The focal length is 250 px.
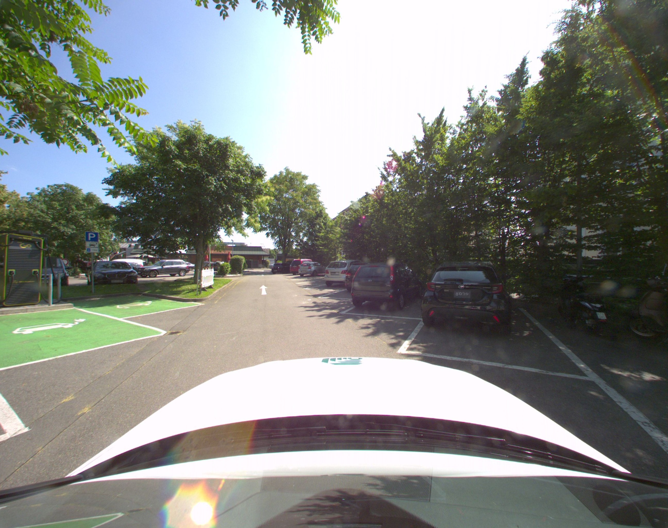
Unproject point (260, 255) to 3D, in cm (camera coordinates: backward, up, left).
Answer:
(-5994, 173, 1864)

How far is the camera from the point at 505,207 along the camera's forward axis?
6973mm

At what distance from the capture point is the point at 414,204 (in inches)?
425

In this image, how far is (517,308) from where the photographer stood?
7.49 metres

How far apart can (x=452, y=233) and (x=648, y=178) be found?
17.7 ft

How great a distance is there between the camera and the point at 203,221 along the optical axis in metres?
14.5

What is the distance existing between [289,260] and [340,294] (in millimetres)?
36458

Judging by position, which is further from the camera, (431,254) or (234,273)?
(234,273)

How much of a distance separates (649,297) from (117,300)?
15802 millimetres

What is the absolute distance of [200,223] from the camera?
556 inches

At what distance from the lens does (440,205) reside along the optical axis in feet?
30.7

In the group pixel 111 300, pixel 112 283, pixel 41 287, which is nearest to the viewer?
pixel 41 287

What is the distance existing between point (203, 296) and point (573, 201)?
12.8 metres

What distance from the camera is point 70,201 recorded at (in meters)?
22.1

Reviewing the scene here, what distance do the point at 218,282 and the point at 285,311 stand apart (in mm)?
9980

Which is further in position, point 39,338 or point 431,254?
point 431,254

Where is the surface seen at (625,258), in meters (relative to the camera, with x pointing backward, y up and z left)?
(-6.16, 0.08, -7.08)

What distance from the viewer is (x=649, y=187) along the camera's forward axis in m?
4.64

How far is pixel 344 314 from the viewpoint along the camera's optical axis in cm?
742

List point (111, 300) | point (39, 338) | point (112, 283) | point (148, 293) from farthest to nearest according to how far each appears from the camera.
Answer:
point (112, 283)
point (148, 293)
point (111, 300)
point (39, 338)

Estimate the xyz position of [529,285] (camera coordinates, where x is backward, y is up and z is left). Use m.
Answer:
(-7.79, -0.69, -5.94)

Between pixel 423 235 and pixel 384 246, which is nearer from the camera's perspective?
pixel 423 235

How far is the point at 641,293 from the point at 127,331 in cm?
1048
